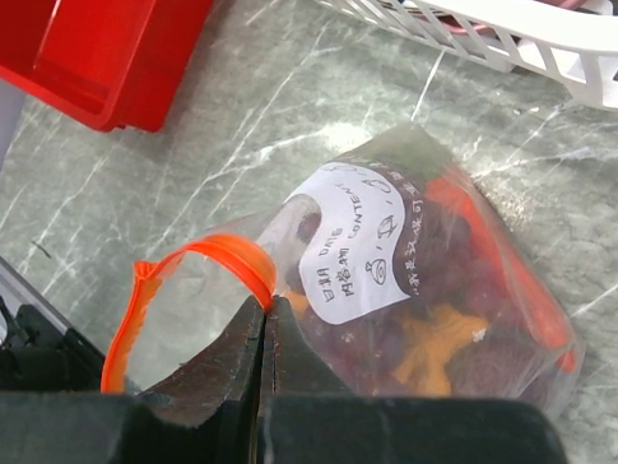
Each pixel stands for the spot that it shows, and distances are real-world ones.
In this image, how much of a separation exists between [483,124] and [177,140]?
29.0 cm

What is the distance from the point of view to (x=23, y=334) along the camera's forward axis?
56.3 cm

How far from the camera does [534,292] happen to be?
0.310 meters

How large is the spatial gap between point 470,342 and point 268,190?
0.740 feet

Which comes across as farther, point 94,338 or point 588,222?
point 94,338

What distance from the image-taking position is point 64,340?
1.759ft

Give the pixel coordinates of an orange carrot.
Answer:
(435, 338)

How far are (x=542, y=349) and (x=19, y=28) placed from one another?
0.654 m

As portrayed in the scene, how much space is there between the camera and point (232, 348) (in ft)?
0.327

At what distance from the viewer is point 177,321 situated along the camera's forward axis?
0.472 metres

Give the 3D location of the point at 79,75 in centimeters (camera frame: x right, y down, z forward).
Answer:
(-27.3, -18.5, 58.3)

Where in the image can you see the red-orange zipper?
(144, 272)

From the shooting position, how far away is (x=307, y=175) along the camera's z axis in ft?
1.382

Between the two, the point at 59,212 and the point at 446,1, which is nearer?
the point at 446,1

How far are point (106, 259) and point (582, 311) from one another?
1.458 feet

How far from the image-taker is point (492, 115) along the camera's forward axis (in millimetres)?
357

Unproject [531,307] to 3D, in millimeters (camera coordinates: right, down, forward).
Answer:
(133, 45, 303)

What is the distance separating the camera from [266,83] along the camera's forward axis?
453 millimetres

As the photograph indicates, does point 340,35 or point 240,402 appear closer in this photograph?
point 240,402
